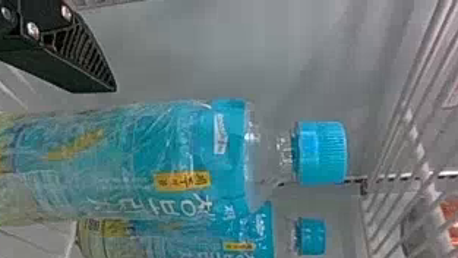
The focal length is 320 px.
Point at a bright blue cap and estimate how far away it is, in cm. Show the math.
Pixel: (319, 142)
Edge pixels: (320, 122), (320, 183)
Apparent size = 183 − 122 = 61 px
Real size ≈ 2.9 cm
Depth = focal length × real size / apparent size = 320 × 2.9 / 61 = 15.2 cm
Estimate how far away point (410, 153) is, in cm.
24.9
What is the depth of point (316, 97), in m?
0.288
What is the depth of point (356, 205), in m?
0.416
